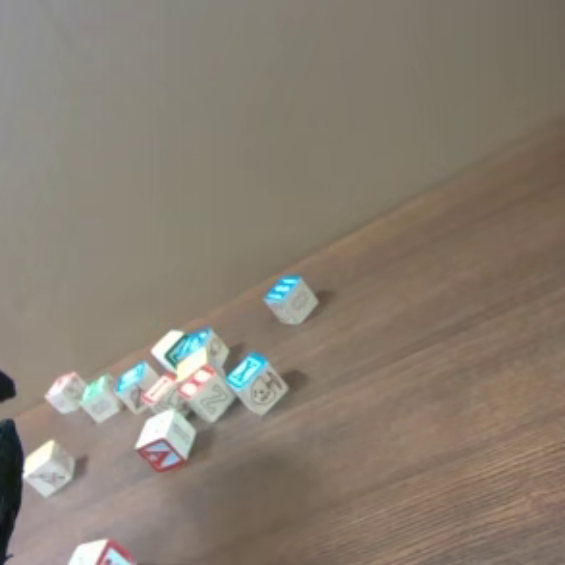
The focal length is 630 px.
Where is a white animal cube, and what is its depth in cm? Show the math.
Location: (255, 378)
Endpoints: (239, 366), (274, 402)
Span in pixels = sqrt((274 - 239)^2 + (402 - 366)^2) = 50 px
Real span ≈ 3.7 cm
Depth = focal length * real span / span in pixels = 630 * 3.7 / 50 = 46.6 cm
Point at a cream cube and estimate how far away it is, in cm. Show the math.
Location: (49, 463)
Endpoints: (32, 453), (65, 485)
Span in pixels = sqrt((65 - 32)^2 + (485 - 453)^2) = 46 px
Real span ≈ 4.1 cm
Depth = focal length * real span / span in pixels = 630 * 4.1 / 46 = 56.2 cm
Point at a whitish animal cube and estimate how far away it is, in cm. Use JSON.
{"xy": [288, 299], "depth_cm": 54.5}
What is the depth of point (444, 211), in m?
0.568
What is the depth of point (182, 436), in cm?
47.5
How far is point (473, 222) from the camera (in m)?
0.522
